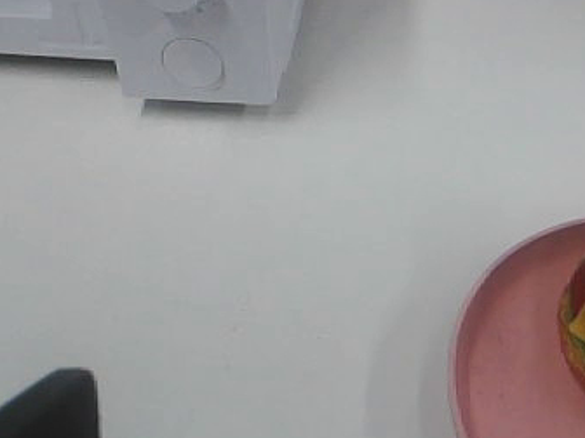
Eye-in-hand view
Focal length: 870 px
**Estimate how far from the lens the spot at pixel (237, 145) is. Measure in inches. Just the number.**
20.5

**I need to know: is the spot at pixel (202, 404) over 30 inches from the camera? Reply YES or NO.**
NO

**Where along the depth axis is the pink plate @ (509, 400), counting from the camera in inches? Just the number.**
14.9

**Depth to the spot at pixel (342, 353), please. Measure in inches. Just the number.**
16.2

